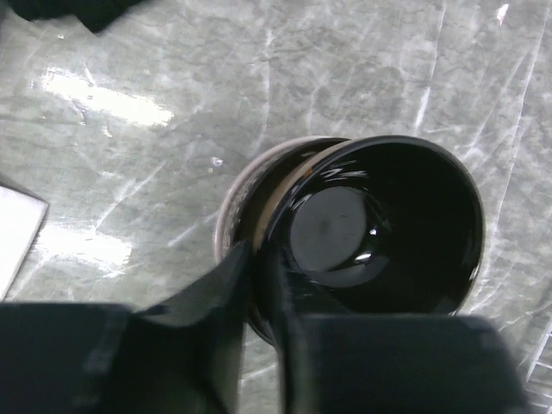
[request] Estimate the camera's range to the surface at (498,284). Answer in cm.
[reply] 32.4 centimetres
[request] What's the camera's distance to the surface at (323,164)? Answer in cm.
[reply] 13.1 centimetres
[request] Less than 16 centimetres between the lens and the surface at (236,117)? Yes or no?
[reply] no
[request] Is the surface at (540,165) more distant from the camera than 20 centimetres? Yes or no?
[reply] yes
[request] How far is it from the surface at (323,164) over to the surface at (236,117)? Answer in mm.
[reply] 114 millimetres
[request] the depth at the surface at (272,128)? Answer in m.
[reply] 0.234 metres
